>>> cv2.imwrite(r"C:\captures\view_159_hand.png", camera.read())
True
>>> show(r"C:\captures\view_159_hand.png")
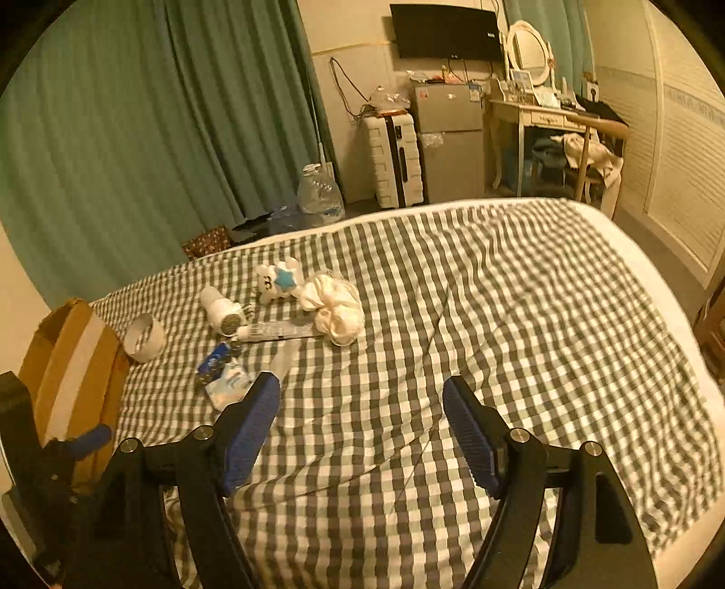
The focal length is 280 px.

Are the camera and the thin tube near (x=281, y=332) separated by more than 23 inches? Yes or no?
No.

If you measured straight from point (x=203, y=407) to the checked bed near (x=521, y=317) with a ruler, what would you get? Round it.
~14 inches

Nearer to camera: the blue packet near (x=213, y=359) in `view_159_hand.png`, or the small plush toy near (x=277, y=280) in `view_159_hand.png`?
The closer one is the blue packet.

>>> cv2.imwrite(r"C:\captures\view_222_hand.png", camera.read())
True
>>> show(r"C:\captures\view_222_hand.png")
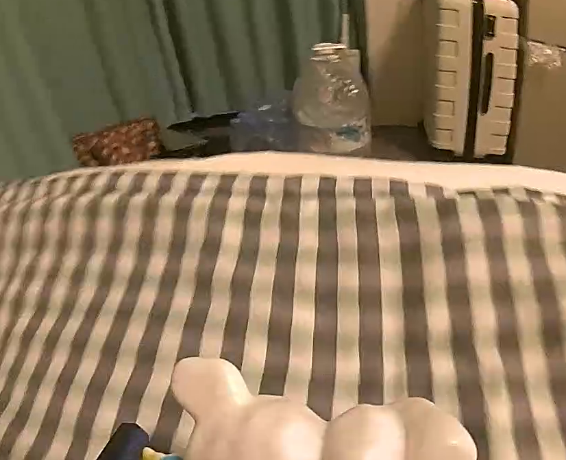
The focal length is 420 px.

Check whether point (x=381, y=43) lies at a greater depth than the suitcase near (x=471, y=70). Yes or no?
Yes.

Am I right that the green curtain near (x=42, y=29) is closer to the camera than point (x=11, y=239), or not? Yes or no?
No.

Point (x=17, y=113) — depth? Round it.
The camera is 38 inches from point (x=17, y=113).

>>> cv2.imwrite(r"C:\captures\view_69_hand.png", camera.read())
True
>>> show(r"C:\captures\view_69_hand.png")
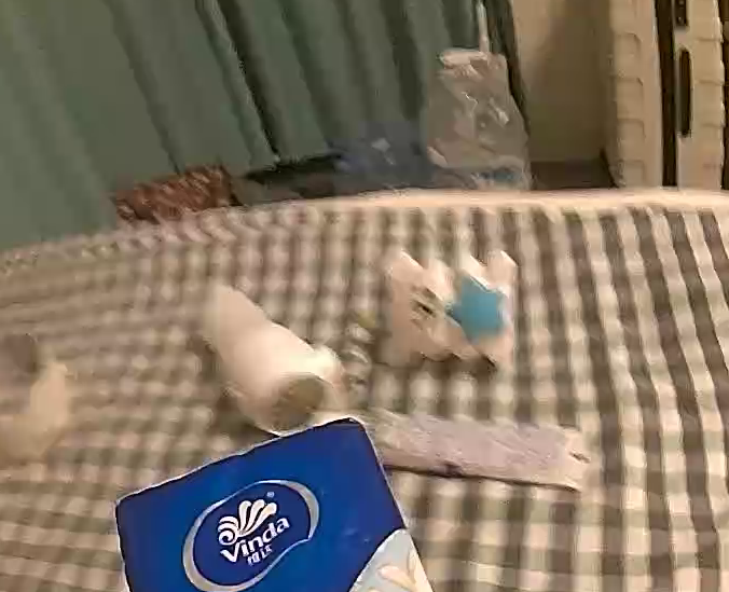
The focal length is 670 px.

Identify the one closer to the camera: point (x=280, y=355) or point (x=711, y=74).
Point (x=280, y=355) is closer to the camera.

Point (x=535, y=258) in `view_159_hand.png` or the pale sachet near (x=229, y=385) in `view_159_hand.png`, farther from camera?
Point (x=535, y=258) in `view_159_hand.png`, by depth.

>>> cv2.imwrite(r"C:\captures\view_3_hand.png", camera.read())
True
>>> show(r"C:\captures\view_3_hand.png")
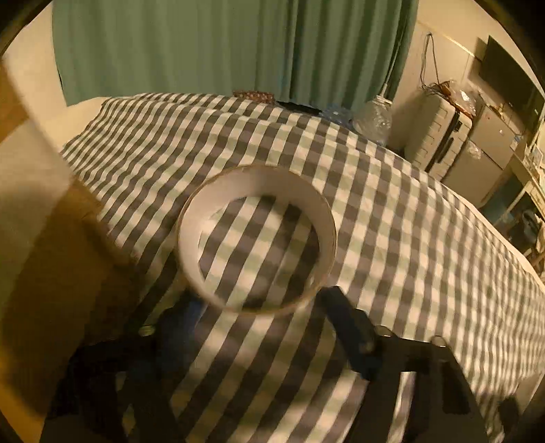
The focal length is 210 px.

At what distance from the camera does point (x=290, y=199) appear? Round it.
About 5 inches.

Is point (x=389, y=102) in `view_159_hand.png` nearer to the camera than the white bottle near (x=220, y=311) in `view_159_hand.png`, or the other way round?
Looks like the white bottle near (x=220, y=311) in `view_159_hand.png`.

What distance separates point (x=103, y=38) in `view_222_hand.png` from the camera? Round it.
The camera is 54 inches from point (x=103, y=38) in `view_222_hand.png`.

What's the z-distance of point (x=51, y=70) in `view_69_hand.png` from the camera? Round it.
48 inches from the camera.

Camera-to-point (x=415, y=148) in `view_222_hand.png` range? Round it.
That's 59 inches.

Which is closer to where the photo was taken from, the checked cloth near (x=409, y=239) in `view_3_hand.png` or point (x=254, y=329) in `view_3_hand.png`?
Point (x=254, y=329) in `view_3_hand.png`, it seems.

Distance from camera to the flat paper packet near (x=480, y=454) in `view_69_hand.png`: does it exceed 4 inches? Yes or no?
Yes.

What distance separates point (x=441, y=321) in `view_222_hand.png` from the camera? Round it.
I'd estimate 6 inches.

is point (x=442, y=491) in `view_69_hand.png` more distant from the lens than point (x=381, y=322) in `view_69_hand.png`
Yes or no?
No.

